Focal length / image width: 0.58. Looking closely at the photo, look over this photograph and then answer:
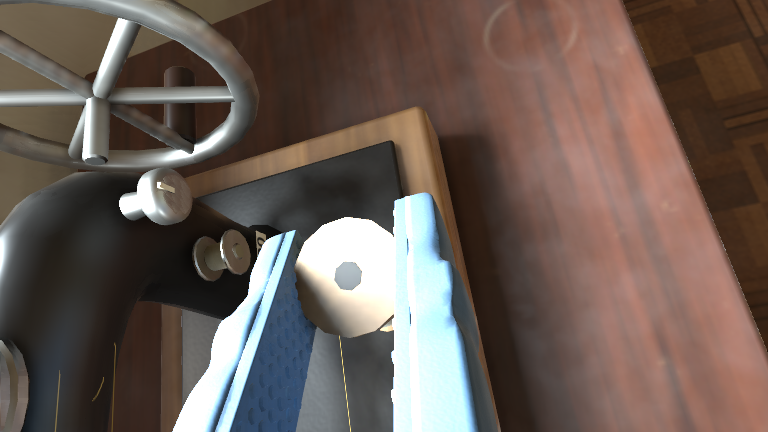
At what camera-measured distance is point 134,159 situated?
0.904 feet

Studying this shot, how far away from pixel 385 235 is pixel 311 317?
3.0 centimetres

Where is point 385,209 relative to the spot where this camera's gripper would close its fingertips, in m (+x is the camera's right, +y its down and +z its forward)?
(-0.005, -0.009, 0.169)

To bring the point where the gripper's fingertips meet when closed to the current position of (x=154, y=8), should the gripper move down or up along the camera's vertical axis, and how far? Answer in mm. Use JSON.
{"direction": "up", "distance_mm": 82}

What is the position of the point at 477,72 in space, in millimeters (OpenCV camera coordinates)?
(78, -119, 380)

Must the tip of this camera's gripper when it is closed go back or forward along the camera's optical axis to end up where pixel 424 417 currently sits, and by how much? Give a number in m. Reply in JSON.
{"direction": "back", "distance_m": 0.067}

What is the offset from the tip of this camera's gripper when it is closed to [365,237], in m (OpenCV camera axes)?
(-0.011, 0.002, -0.014)

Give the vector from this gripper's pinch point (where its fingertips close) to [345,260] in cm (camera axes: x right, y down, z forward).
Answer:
(-1.6, 0.8, -1.4)

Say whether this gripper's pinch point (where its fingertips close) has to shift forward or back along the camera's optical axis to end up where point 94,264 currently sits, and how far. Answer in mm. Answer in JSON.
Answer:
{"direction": "forward", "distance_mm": 32}

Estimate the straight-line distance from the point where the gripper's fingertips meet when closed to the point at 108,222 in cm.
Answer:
12.1

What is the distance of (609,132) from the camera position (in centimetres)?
33.3

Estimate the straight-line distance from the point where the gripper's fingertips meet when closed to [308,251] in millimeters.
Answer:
29

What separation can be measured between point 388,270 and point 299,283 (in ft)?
0.083

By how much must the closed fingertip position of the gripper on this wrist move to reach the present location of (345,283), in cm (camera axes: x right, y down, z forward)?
(-1.6, 1.4, -1.6)

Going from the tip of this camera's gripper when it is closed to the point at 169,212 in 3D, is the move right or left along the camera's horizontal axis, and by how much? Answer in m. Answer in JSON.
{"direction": "left", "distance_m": 0.086}

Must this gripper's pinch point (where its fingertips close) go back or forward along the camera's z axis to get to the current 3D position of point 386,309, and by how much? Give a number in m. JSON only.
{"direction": "back", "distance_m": 0.020}

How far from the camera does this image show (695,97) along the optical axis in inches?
38.85

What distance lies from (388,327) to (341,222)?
48mm

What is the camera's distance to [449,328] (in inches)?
3.27

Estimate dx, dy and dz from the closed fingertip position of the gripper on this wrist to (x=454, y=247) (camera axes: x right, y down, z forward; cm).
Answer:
(4.0, 1.6, 16.0)
